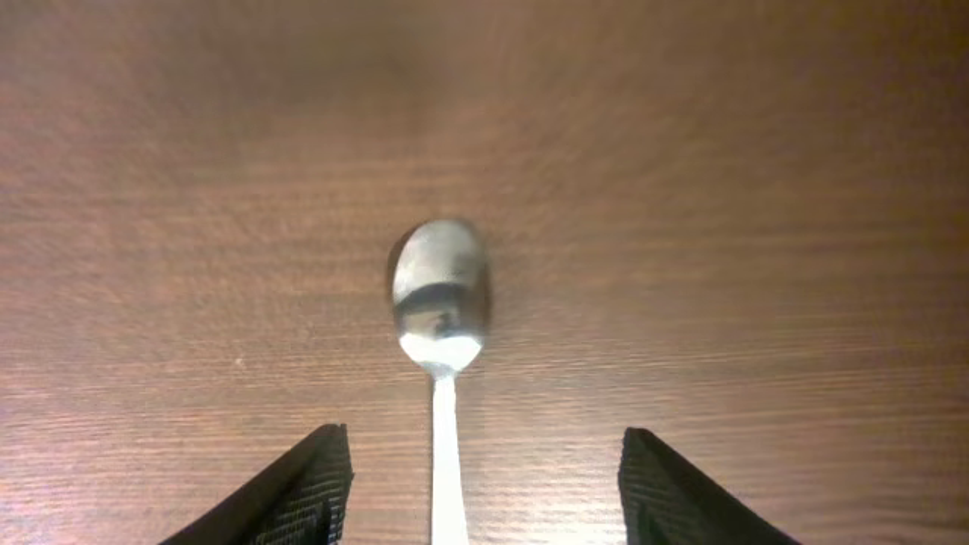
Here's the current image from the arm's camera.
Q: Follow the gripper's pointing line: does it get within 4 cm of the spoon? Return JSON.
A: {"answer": true}
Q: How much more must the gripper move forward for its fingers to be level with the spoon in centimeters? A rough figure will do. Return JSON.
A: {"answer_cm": 11}
